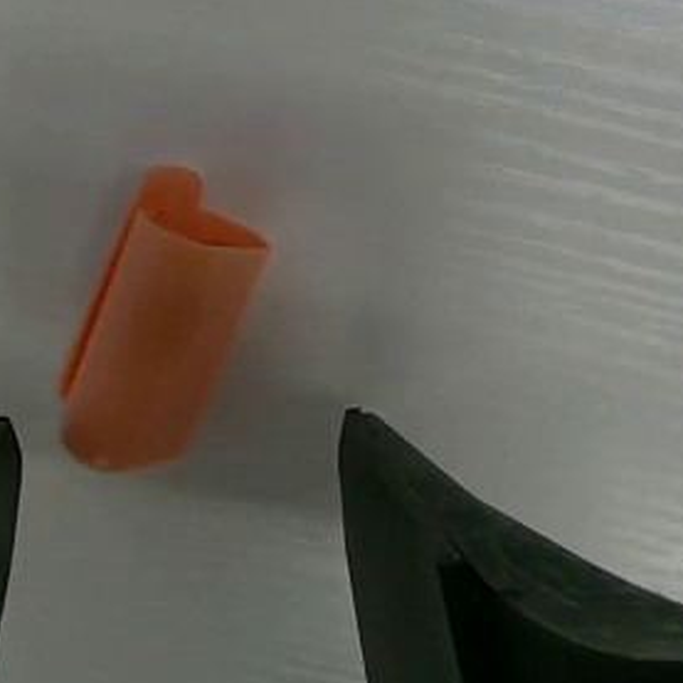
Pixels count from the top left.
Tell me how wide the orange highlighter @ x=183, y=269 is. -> I'd put it at 2.3 cm.
